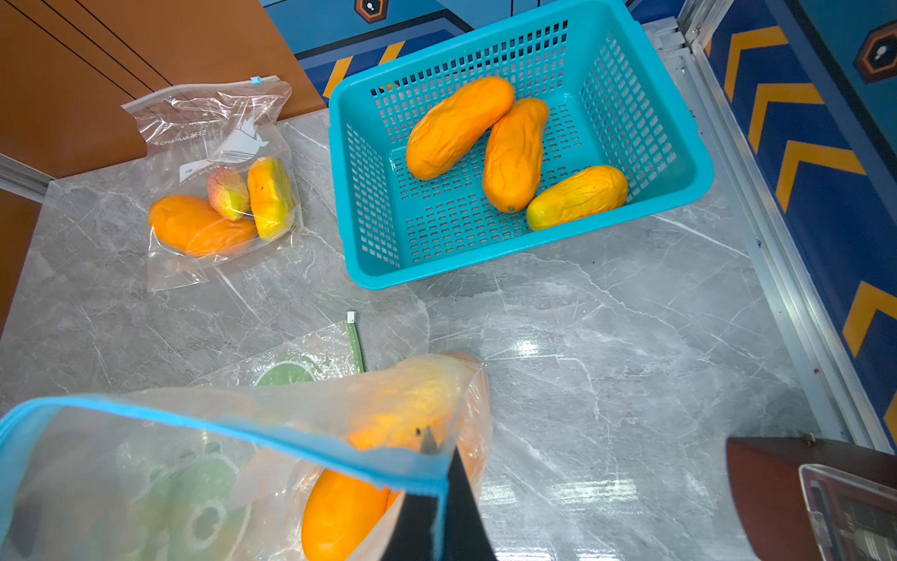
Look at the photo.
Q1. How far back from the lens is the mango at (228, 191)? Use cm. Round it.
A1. about 43 centimetres

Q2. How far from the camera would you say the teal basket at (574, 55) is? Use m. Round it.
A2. about 0.40 metres

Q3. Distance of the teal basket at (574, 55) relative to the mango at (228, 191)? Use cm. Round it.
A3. about 48 centimetres

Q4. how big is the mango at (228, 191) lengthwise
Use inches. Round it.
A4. about 3 inches

